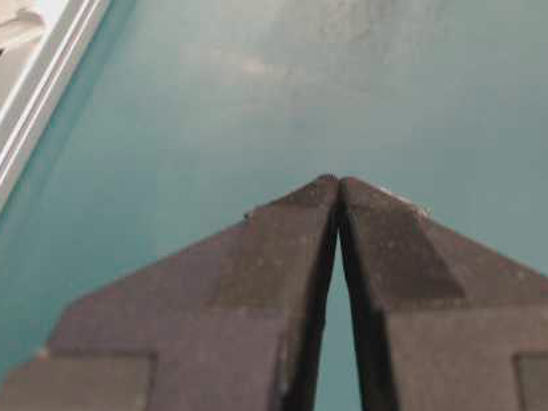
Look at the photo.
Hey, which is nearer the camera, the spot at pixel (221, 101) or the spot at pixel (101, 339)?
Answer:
spot at pixel (101, 339)
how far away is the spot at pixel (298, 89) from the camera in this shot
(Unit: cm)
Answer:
29.5
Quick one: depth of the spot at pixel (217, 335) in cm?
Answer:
8.3
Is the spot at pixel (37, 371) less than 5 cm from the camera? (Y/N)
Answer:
N.
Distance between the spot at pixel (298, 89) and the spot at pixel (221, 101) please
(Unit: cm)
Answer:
2.7
